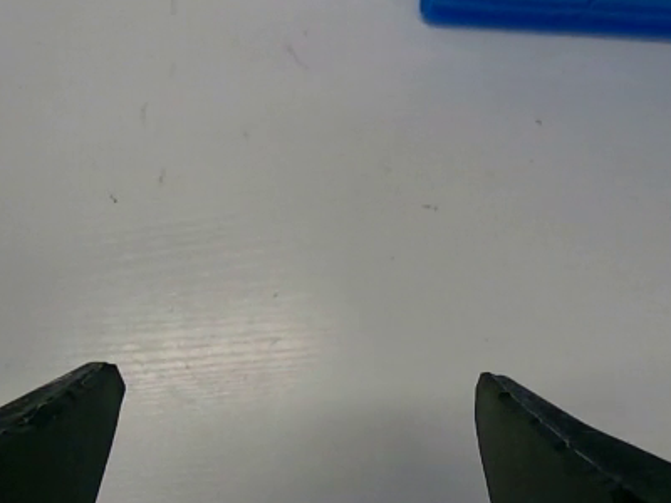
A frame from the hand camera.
From where this photo was taken, how far away is the spot at column 220, row 401?
(1) 9.9 cm
(2) 17.9 cm
(3) 32.5 cm
-> 3
How much distance separates the camera from the spot at column 208, row 374?
(1) 15.5 cm
(2) 10.7 cm
(3) 32.8 cm
(4) 22.6 cm
-> 3
How far is the spot at column 361, row 463 from me, looking through this camera?
(1) 51.6 cm
(2) 32.2 cm
-> 2
